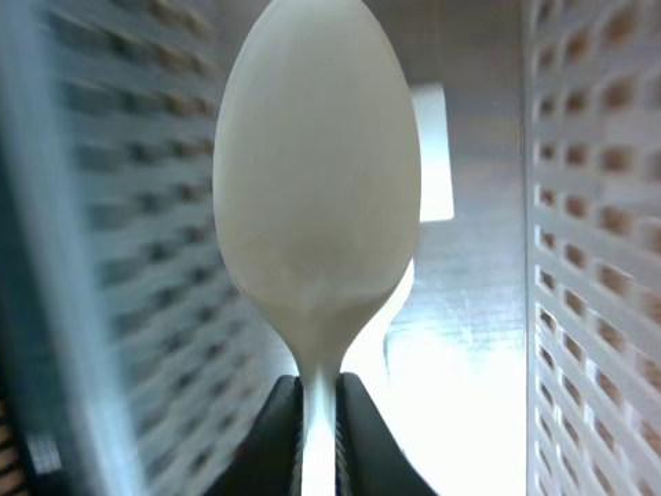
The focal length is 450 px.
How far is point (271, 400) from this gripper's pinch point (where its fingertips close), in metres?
0.017

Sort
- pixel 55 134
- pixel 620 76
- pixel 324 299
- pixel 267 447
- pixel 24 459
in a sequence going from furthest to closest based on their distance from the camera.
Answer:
pixel 24 459, pixel 55 134, pixel 620 76, pixel 324 299, pixel 267 447

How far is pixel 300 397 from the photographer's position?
84 mm

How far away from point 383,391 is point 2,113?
0.595ft

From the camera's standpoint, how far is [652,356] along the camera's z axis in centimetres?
15.8

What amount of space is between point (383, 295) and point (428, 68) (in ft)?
0.296

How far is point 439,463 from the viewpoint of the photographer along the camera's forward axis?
0.177 m

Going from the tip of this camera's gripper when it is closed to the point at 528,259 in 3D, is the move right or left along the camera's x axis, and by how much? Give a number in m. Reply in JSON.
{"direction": "right", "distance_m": 0.072}

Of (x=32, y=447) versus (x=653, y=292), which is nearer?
(x=653, y=292)

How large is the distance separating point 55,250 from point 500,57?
178 mm

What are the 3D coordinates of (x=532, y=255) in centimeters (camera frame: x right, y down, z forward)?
(6.9, 0.3, 15.6)

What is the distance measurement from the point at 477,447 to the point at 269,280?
5.12 inches

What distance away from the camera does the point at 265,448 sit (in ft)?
0.207

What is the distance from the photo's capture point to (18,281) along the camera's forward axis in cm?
18.2

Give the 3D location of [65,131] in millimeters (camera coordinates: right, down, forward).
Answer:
(-99, -43, 161)

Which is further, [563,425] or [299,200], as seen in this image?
[563,425]

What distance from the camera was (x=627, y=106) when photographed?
14.3cm

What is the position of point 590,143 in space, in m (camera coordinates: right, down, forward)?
(0.083, -0.033, 0.146)

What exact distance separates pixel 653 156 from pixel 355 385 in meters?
0.126

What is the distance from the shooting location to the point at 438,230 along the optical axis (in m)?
0.158

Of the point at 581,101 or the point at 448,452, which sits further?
the point at 448,452

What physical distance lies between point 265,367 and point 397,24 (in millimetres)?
129

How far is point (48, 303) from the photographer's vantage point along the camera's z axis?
0.182 m

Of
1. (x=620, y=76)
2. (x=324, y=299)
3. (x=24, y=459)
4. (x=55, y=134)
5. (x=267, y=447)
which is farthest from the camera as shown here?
(x=24, y=459)

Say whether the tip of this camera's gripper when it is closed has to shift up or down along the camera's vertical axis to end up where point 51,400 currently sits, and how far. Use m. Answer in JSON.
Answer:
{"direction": "down", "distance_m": 0.034}

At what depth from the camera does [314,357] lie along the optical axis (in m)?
0.091

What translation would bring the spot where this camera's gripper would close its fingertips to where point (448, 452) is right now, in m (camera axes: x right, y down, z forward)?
(0.050, 0.045, 0.080)
